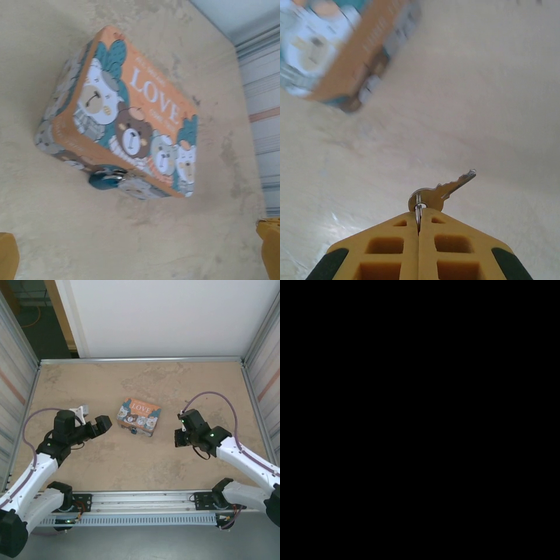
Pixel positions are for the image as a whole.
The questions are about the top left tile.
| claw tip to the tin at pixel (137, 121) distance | 16.5 centimetres |
